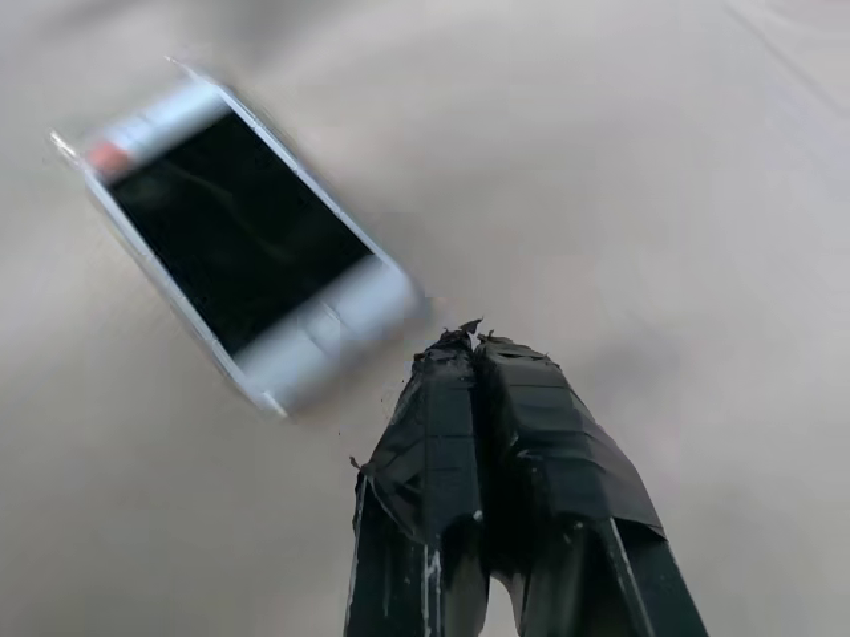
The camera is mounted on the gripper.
the white smartphone width estimate (inches):
2
the white smartphone distance from lens (inches):
6
